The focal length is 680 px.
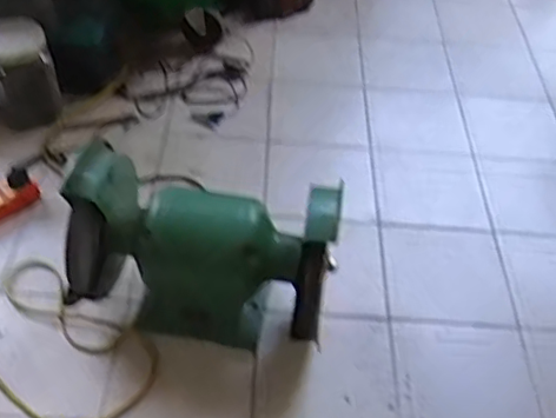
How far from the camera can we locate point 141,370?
0.93m

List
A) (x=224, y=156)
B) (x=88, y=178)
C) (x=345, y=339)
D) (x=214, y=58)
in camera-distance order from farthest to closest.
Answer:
1. (x=214, y=58)
2. (x=224, y=156)
3. (x=345, y=339)
4. (x=88, y=178)

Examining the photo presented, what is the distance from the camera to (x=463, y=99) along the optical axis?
4.720 ft

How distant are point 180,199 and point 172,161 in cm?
34.7

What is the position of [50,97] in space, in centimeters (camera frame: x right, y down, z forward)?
(-42.1, -20.7, 123.5)

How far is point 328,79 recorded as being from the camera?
1447mm

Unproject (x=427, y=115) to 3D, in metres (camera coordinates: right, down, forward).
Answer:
(0.302, -0.189, 1.382)

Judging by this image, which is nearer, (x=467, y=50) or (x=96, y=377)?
(x=96, y=377)

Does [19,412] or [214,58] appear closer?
[19,412]

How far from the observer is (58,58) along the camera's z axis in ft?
4.12

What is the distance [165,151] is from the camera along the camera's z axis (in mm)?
1250

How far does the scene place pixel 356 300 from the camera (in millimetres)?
1040

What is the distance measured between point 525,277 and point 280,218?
412 mm

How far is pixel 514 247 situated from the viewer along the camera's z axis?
1.16 meters

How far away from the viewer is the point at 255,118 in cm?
134.7

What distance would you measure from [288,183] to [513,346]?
45.6cm

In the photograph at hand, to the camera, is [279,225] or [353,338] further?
[279,225]

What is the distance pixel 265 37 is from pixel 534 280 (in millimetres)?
763

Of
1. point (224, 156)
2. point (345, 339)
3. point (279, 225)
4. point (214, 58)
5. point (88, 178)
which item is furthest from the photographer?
point (214, 58)

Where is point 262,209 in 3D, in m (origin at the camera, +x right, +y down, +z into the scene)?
(-0.021, 0.000, 0.900)

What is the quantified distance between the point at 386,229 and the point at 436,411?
341mm

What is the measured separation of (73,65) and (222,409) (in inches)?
28.53

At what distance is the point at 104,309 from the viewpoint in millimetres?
997
